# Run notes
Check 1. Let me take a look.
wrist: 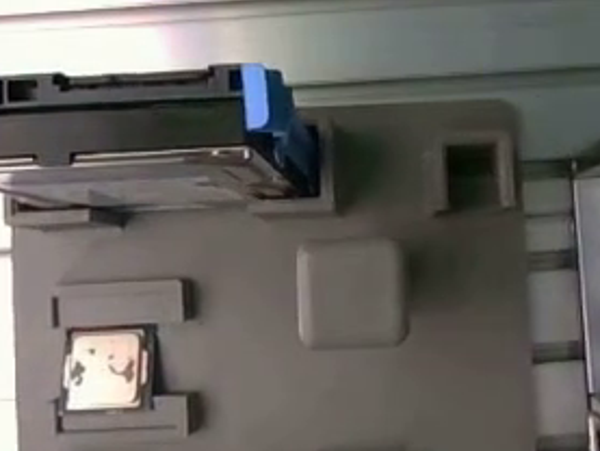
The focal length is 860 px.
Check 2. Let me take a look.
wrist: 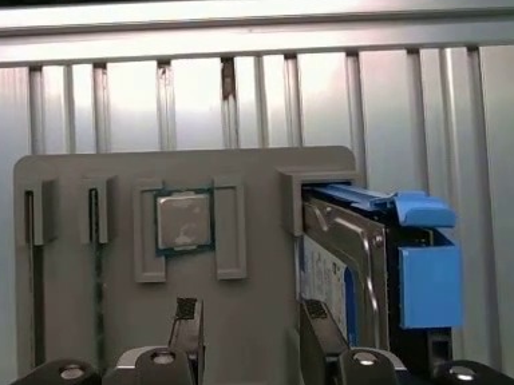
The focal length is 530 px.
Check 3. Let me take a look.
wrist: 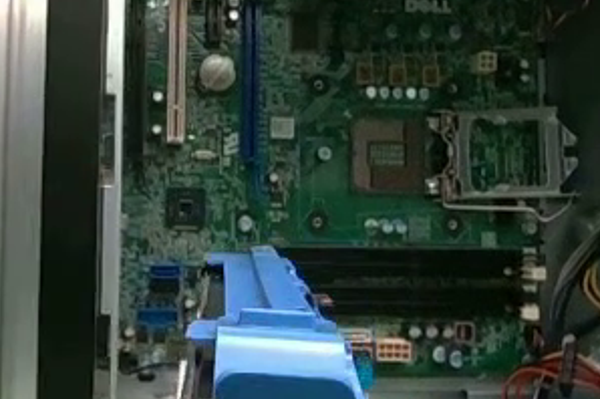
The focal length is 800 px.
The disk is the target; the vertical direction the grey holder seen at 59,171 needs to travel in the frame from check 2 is down.
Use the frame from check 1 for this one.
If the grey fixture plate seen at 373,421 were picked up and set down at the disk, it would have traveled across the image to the left.
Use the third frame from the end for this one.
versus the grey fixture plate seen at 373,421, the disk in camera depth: closer
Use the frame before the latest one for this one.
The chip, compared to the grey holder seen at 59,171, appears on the right side in the image.
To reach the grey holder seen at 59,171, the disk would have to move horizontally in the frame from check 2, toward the left.
